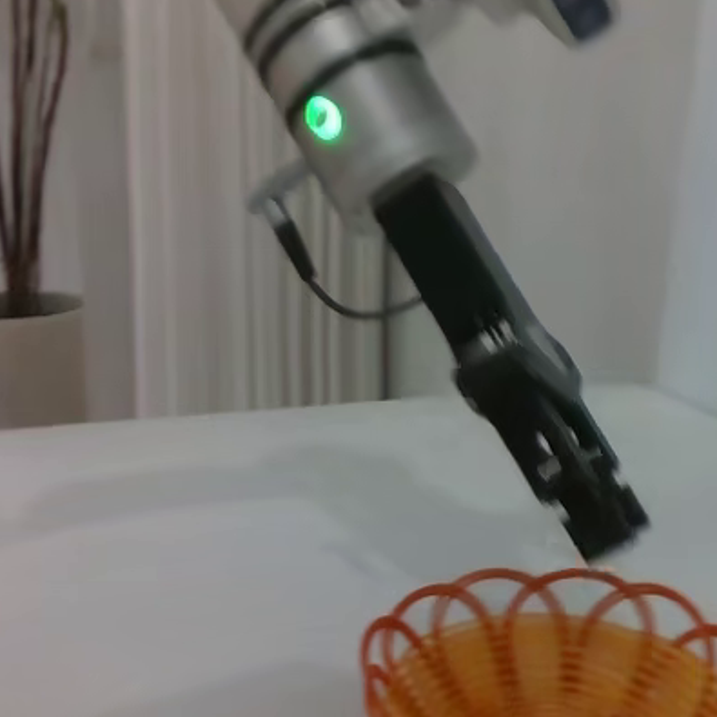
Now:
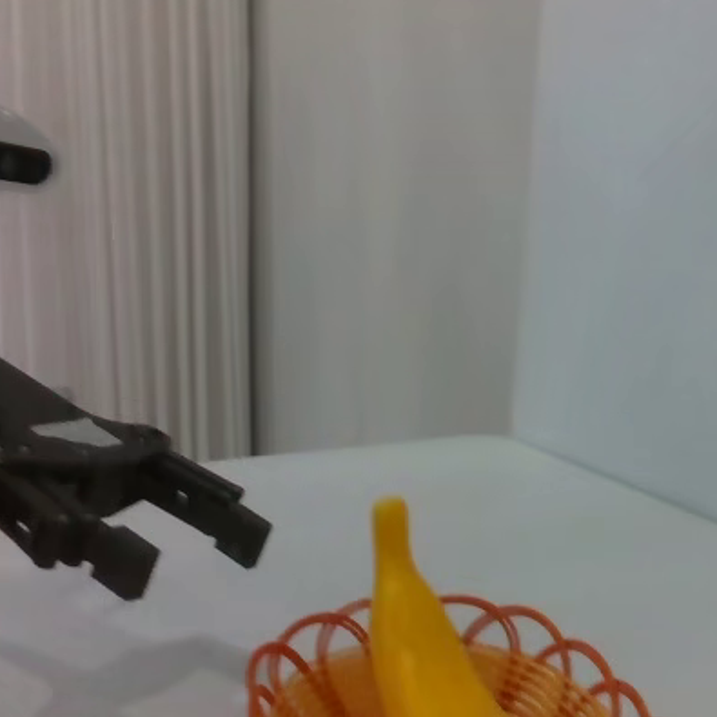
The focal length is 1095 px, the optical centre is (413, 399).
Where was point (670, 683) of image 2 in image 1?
out of view
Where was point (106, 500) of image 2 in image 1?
moved
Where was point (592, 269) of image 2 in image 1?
out of view
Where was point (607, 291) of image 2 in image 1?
out of view
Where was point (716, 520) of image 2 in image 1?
out of view
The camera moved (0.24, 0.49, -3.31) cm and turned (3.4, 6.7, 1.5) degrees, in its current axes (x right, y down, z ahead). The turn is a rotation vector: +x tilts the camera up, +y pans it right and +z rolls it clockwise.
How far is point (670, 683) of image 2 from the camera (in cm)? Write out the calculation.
Match in image 1: out of view, so can't triangulate
Depth ≈ 45.6 cm
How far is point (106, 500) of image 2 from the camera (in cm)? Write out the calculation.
Match in image 1: it moved, so can't triangulate
Depth ≈ 38.0 cm
